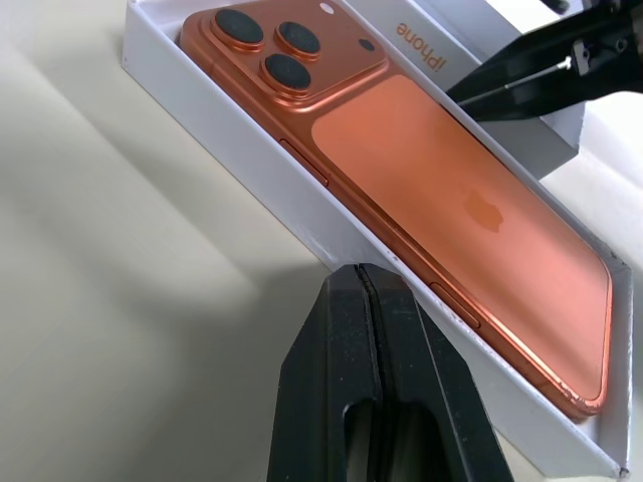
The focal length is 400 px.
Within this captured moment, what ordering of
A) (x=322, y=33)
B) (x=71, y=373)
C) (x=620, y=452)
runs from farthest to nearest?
(x=322, y=33)
(x=620, y=452)
(x=71, y=373)

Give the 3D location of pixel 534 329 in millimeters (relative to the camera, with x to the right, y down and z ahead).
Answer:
(53, 22, 99)

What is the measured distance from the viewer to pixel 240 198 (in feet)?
0.353

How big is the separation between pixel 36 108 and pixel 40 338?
5.6 cm

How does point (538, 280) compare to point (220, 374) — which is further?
point (538, 280)

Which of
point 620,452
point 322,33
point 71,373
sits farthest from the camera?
point 322,33

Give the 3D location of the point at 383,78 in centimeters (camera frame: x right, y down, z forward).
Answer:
(2.0, -5.5, 13.3)

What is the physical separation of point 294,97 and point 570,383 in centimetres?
9.8

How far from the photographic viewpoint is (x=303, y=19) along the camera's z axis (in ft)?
0.412

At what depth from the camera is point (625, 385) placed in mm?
109

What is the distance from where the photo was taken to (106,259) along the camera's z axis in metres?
0.083

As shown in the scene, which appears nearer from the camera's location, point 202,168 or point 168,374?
point 168,374

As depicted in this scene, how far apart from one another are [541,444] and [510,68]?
0.439 ft

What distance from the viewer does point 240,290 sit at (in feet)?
0.308

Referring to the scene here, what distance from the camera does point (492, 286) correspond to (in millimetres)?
101

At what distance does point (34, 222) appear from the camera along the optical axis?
0.263 feet

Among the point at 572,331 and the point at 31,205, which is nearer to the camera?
the point at 31,205

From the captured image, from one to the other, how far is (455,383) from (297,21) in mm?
113

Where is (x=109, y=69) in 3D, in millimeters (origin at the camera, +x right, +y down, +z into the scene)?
(-60, -48, 110)

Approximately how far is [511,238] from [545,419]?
0.050m

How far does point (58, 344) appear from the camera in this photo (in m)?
0.073

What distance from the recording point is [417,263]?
9.7 centimetres

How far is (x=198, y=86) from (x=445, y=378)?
0.088 metres
